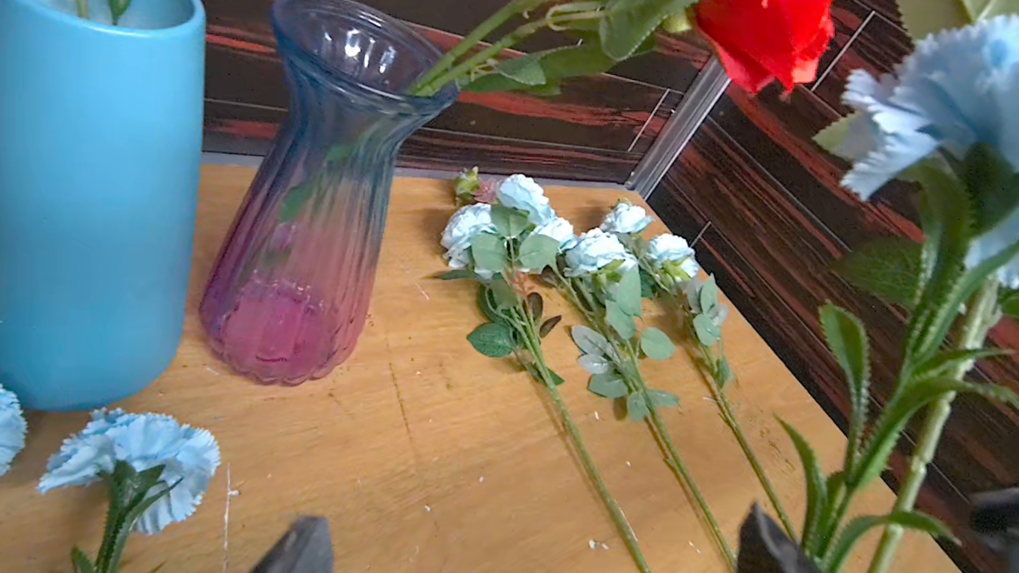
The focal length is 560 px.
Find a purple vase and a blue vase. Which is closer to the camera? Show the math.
Purple vase: pixel (293, 273), depth ~ 32.4 cm
Blue vase: pixel (82, 89), depth ~ 21.3 cm
Comparison: 21.3 < 32.4
Answer: blue vase
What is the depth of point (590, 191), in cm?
81.4
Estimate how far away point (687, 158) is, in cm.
86.9
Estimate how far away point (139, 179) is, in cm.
24.3
